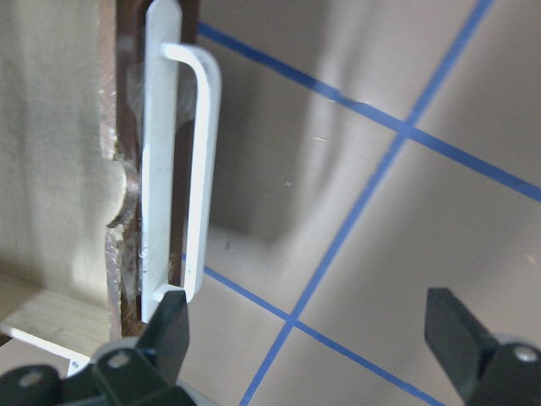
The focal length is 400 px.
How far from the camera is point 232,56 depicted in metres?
0.355

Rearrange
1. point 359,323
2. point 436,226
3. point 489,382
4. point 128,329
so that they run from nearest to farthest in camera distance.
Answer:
point 489,382 → point 128,329 → point 436,226 → point 359,323

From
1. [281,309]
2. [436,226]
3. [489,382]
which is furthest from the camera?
[281,309]

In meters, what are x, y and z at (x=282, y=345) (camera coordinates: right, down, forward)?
(0.006, 0.165, 0.454)

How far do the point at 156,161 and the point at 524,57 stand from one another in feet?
0.867

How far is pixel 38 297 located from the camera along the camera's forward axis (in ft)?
1.149

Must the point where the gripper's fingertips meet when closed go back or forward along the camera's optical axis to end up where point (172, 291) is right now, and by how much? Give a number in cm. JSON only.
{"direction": "back", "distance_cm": 1.9}

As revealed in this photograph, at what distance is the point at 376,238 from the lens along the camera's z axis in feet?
1.211

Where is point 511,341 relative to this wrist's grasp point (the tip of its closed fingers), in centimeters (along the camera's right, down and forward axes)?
(5.1, -0.1, -5.3)

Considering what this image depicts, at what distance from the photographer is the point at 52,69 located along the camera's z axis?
27.3cm

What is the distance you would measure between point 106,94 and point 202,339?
1.241 feet

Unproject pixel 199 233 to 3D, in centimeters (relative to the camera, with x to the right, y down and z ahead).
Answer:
(-4.7, 1.9, 24.3)

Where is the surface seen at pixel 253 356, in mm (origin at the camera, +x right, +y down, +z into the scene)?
(-29, 187, 477)

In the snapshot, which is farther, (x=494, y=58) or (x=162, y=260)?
(x=494, y=58)

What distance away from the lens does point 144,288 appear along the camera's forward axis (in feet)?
0.838

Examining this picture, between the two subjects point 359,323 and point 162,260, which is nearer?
point 162,260

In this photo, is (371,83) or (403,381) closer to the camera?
(371,83)

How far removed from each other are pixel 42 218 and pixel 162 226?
145mm

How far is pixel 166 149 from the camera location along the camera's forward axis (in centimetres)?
23.3

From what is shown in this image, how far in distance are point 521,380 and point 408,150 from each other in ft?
0.862

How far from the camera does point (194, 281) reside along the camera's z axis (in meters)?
0.258

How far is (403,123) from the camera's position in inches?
12.82

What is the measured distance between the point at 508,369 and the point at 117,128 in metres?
0.186

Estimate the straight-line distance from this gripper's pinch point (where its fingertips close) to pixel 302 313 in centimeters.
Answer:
28.2

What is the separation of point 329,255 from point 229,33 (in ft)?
0.745

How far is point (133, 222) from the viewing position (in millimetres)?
230

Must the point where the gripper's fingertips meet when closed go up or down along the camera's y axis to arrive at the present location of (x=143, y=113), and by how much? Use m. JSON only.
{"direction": "up", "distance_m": 0.085}
